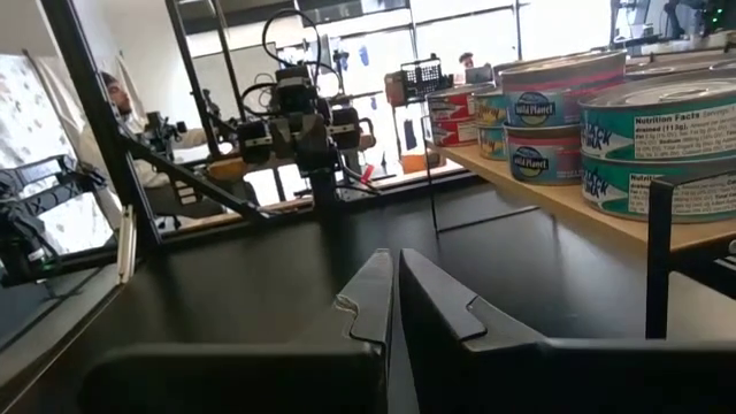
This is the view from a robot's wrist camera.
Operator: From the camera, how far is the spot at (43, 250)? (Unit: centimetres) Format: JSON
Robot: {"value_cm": 72.0}
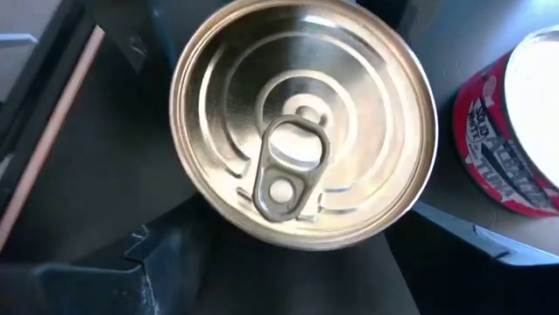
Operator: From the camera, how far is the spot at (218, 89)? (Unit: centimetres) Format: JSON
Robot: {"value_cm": 8.0}
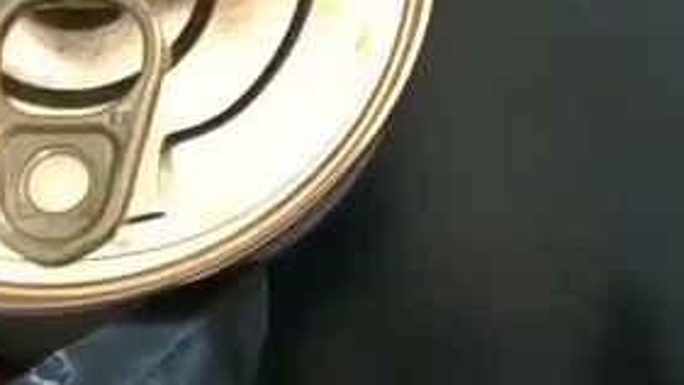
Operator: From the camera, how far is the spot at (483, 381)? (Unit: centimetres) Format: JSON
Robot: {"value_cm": 12.4}
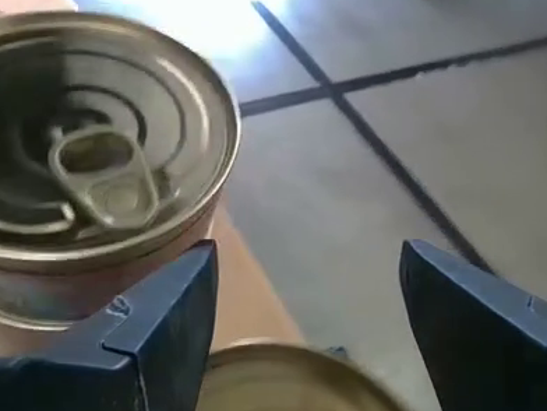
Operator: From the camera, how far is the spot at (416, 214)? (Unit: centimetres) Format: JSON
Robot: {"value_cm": 156.2}
